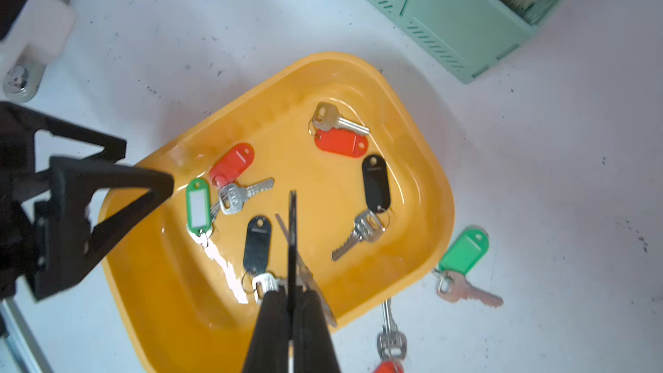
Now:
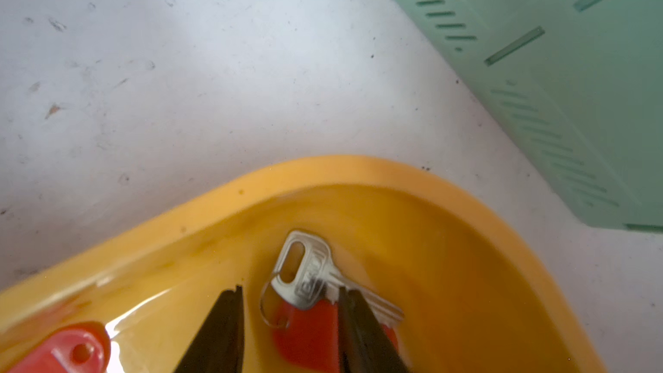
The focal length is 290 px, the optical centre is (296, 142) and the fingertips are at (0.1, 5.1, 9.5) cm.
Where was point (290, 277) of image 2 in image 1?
[321, 122]
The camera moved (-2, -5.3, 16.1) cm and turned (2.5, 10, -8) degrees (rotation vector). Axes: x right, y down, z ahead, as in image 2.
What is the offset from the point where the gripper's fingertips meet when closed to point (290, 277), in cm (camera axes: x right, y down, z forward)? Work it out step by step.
Same point in image 1: (321, 122)
Lens distortion: small, but non-square pixels can throw off triangulation
Depth ≈ 11.1 cm
Right of the camera ≈ -0.2 cm
Down from the camera ≈ 4.8 cm
From the fingertips = (right, down, depth) − fingertips = (-0.2, 4.8, 11.1) − (0.1, 5.1, 9.5) = (-0.3, -0.3, 1.6) cm
Between the fingers? no
